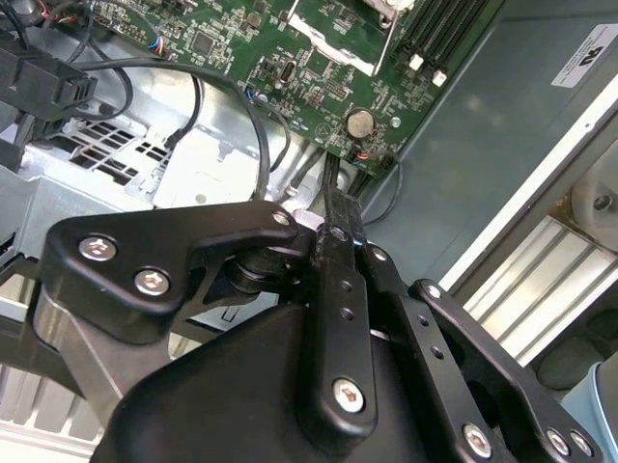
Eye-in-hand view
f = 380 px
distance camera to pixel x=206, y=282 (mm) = 100
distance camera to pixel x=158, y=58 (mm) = 254
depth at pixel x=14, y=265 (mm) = 229
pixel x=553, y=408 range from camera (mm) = 93
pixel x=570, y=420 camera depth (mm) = 91
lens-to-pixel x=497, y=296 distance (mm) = 409
